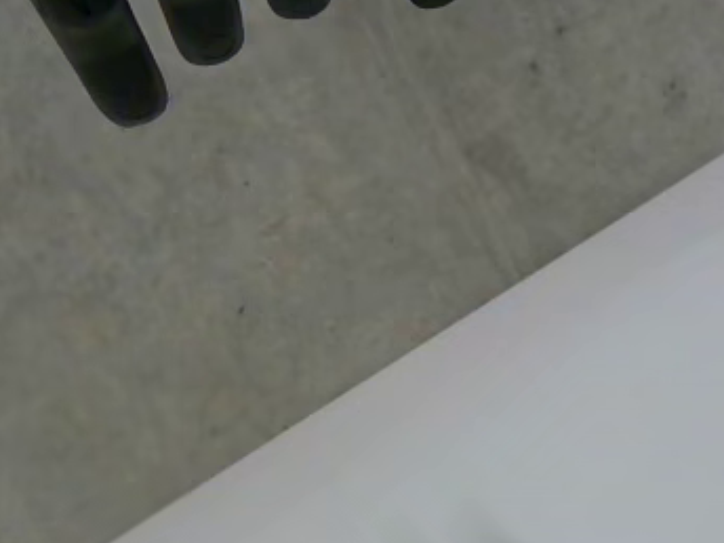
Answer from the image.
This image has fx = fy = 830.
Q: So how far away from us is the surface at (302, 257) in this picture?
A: Roughly 26.1 inches.
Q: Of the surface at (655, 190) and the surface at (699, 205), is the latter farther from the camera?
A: No.
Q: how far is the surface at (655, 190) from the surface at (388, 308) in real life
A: Roughly 10.5 inches.
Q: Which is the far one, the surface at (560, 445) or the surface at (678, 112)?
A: The surface at (678, 112).
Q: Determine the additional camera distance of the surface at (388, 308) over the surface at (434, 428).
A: Roughly 6.8 inches.
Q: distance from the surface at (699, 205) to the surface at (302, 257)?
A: Roughly 12.4 inches.
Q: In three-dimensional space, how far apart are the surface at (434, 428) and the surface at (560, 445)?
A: Roughly 4.7 inches.
